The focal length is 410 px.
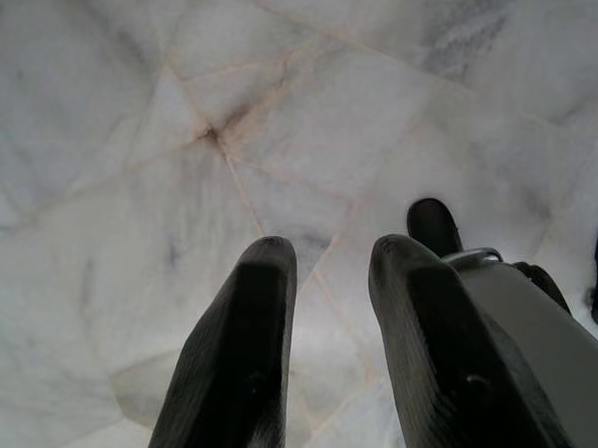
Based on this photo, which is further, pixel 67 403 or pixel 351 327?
pixel 67 403

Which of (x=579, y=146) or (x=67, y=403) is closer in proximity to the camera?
(x=579, y=146)

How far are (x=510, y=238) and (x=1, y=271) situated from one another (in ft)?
3.039

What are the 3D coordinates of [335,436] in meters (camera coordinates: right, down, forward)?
(0.063, 0.371, 0.704)

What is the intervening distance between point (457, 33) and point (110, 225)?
2.172ft

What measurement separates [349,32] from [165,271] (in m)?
0.507

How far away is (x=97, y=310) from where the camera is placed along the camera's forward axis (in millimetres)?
751

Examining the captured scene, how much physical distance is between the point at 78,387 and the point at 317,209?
22.78 inches

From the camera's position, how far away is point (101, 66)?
715 mm

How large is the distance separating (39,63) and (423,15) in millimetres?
697

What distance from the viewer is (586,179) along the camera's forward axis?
609mm

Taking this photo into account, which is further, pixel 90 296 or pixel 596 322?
pixel 90 296

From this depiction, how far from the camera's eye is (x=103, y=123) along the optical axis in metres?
0.718

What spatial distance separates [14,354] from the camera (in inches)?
31.75

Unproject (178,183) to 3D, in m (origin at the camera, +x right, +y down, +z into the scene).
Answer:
(-0.206, -0.070, 0.700)

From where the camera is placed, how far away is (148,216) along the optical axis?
0.713 meters

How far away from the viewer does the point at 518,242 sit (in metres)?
0.630

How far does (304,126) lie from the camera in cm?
66.1

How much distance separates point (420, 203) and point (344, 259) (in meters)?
0.152

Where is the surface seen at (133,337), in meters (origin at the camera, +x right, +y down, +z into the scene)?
(-0.302, 0.208, 0.743)

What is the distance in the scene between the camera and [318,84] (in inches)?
25.72
